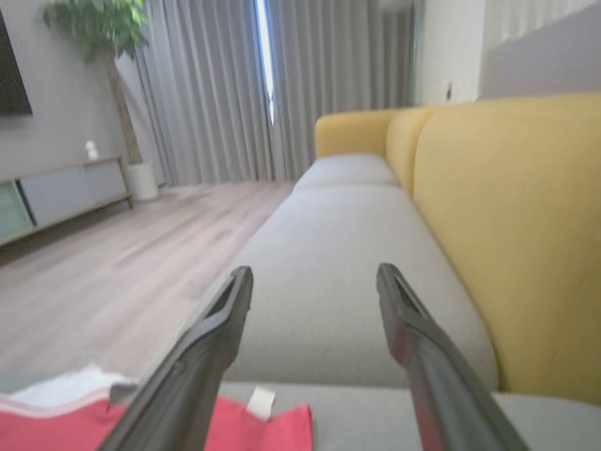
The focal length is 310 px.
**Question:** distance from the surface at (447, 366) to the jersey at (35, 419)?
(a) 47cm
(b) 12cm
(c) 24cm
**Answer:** (a) 47cm

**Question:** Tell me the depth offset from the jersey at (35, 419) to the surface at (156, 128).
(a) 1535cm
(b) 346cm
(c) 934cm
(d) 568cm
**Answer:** (b) 346cm

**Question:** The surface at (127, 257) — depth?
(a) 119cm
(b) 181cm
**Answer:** (b) 181cm

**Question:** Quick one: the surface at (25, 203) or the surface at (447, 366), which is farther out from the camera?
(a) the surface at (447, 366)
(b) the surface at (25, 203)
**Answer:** (b) the surface at (25, 203)

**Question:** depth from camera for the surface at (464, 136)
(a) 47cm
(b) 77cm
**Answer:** (b) 77cm

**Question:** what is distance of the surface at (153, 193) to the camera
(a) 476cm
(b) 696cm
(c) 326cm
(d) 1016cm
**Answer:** (c) 326cm

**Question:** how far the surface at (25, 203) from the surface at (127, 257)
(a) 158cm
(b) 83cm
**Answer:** (b) 83cm

